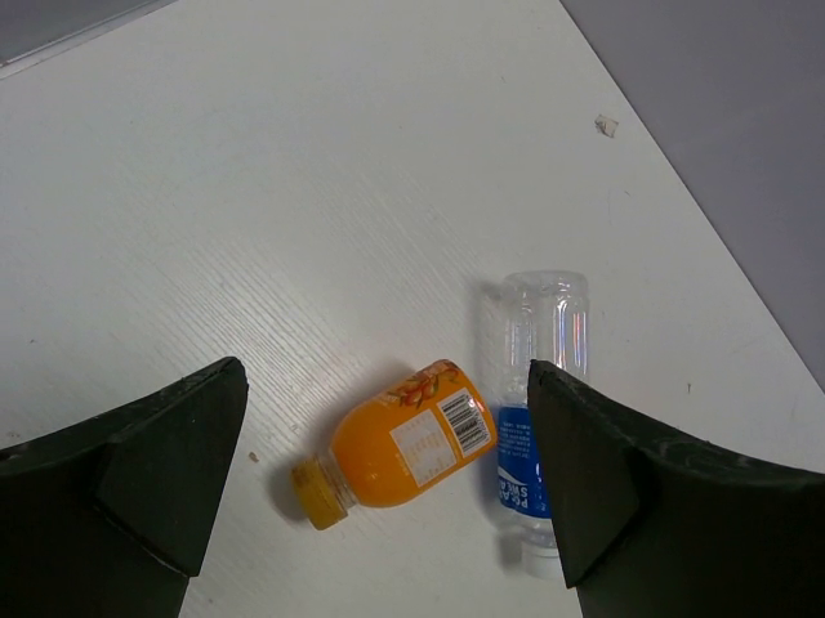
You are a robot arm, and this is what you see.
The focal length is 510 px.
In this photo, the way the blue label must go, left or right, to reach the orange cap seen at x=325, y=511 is left.
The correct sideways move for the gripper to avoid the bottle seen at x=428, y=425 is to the left.
